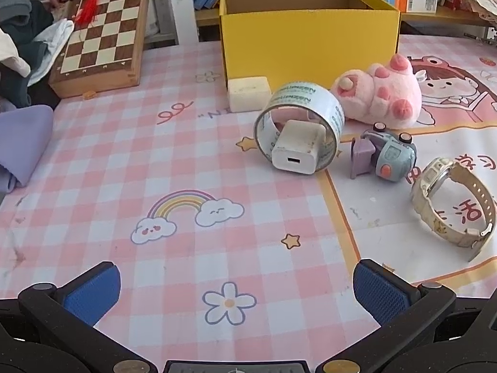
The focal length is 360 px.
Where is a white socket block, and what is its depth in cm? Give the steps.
Location: (299, 143)
Edges: (293, 171), (303, 121)
Size in the image = sqrt((303 - 293)**2 + (171 - 121)**2) = 51 px
Real size ~ 5.1 cm
Distance from the camera = focal length * real size / size in the image = 360 * 5.1 / 51 = 36.0 cm
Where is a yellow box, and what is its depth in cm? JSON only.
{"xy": [315, 30], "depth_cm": 41.9}
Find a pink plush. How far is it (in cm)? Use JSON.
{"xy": [382, 93], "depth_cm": 35.9}
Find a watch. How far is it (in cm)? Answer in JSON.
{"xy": [441, 169], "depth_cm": 28.0}
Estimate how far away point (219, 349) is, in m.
0.230
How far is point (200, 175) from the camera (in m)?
0.367
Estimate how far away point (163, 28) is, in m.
0.699
